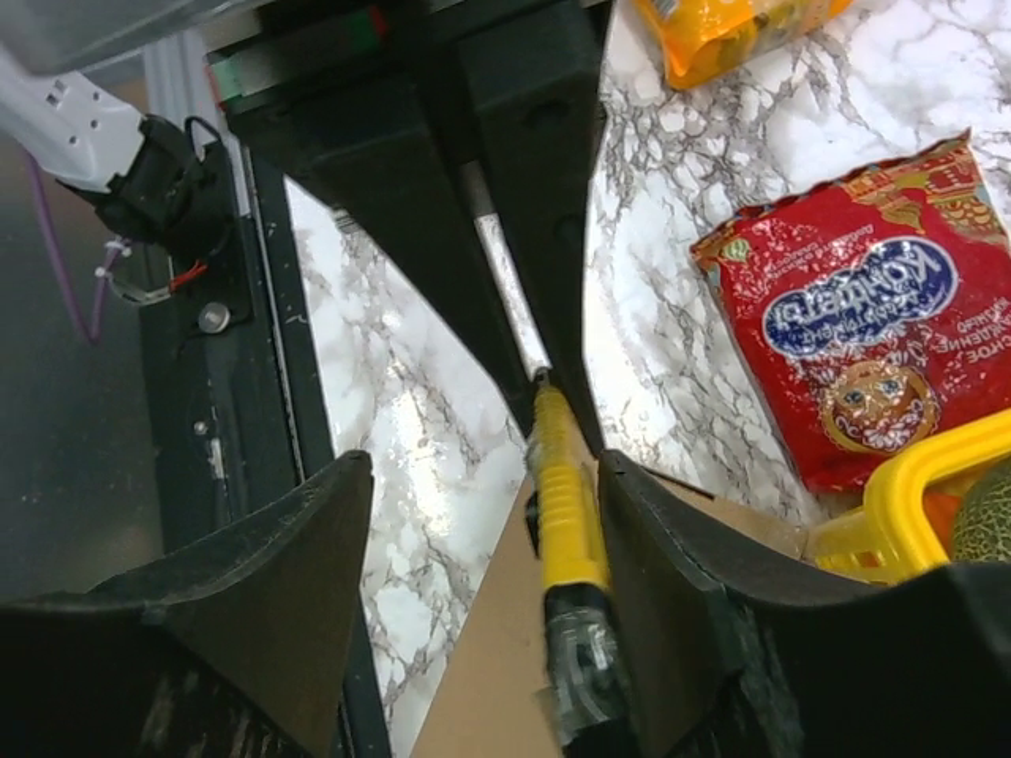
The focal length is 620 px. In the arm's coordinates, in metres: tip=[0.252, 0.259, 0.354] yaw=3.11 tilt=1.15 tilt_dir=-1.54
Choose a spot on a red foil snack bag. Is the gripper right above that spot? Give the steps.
Red foil snack bag: pixel (861, 288)
Going straight down, the gripper lands at: (565, 529)
Gap right in the image ≈ 0.217 m
Gap up in the image ≈ 0.159 m
Image right, in the arm's axes = (cos(yaw), sin(yaw)) = (cos(3.11), sin(3.11)) = (-1.000, 0.032)
Image up, in the arm's axes = (-sin(yaw), cos(yaw)) = (-0.032, -1.000)
Move = gap right * image right + gap up * image up = 0.217 * (-1.000, 0.032) + 0.159 * (-0.032, -1.000) = (-0.222, -0.152) m
Goal = tip + move = (0.252, 0.259) + (-0.222, -0.152) = (0.030, 0.107) m
Length of the move = sqrt((-0.222)^2 + (-0.152)^2) = 0.269 m
Lined up (within 0.02 m)? 0.269 >= 0.02, so no
